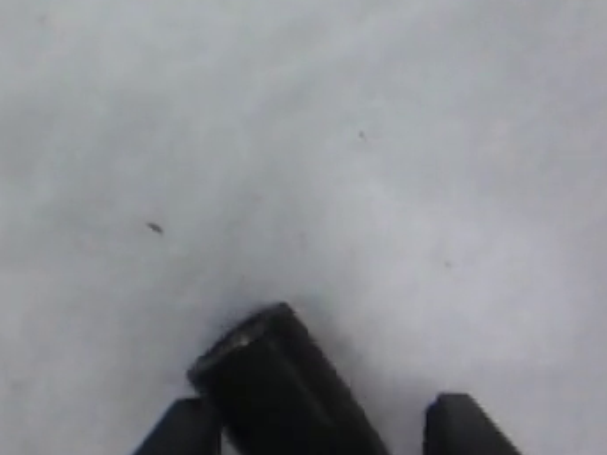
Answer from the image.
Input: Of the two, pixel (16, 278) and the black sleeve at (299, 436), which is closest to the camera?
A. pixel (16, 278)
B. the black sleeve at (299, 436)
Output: B. the black sleeve at (299, 436)
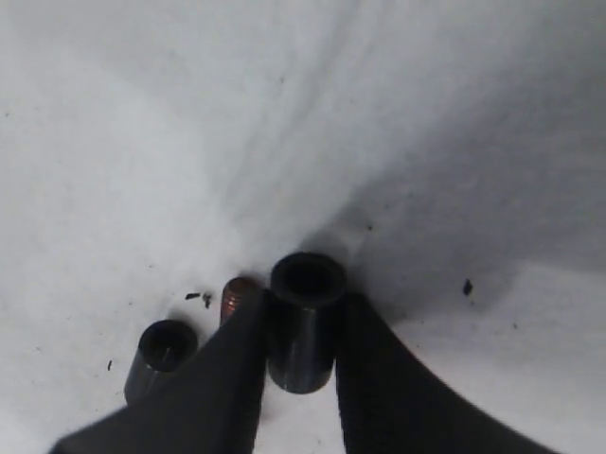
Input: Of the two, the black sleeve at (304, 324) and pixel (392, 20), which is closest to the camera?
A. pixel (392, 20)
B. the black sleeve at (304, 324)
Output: A. pixel (392, 20)
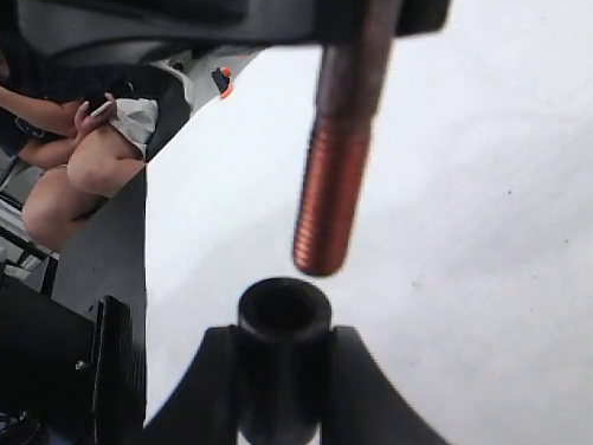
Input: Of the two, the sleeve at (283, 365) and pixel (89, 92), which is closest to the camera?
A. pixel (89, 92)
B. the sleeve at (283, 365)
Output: B. the sleeve at (283, 365)
